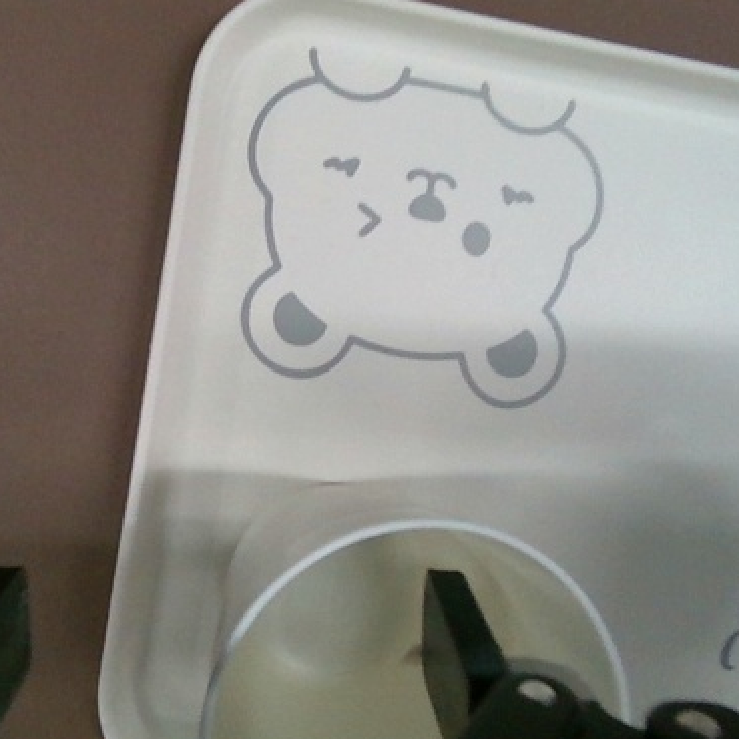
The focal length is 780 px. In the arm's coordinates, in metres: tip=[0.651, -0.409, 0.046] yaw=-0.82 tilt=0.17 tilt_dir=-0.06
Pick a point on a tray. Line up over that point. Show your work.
Tray: pixel (569, 288)
Spot straight below the gripper: (224, 622)
Offset right in the image ≈ 0.103 m
Offset up in the image ≈ 0.074 m
Image right, in the arm's axes = (cos(yaw), sin(yaw)) = (cos(-0.82), sin(-0.82)) = (0.682, -0.731)
Image up, in the arm's axes = (-sin(yaw), cos(yaw)) = (0.731, 0.682)
Move = offset right × image right + offset up × image up = 0.103 × (0.682, -0.731) + 0.074 × (0.731, 0.682) = (0.124, -0.025) m
Target = tip + move = (0.651, -0.409) + (0.124, -0.025) = (0.775, -0.434) m
Length of the move = √(0.124² + (-0.025)²) = 0.126 m
Lined up already (within 0.02 m)? 0.126 ≥ 0.02, so no
